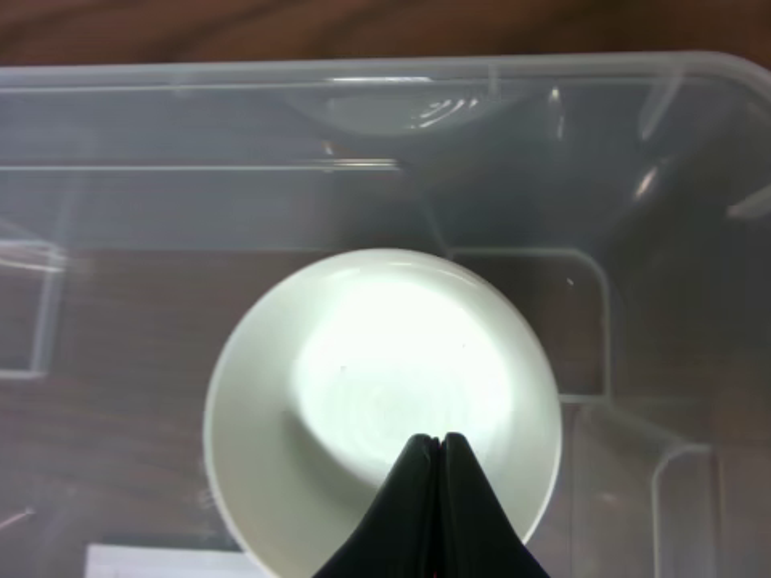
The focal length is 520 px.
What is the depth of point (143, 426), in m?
0.250
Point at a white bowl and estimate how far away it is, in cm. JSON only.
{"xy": [320, 352], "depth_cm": 20.1}
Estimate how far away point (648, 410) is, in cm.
23.6
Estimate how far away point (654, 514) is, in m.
0.228
